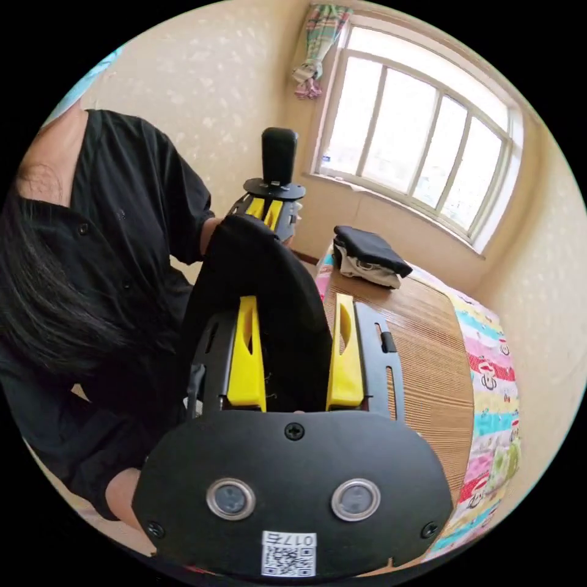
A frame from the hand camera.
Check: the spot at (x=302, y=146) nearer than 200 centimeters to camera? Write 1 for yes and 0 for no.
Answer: 1
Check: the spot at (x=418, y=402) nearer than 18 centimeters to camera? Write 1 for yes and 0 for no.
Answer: 0
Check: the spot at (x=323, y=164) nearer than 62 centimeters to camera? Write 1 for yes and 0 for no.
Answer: 0
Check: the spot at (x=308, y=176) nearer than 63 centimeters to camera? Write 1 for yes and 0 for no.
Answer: 0
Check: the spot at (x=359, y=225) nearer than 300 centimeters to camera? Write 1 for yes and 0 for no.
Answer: 1
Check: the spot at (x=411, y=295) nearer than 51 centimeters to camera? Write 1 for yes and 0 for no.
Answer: 0
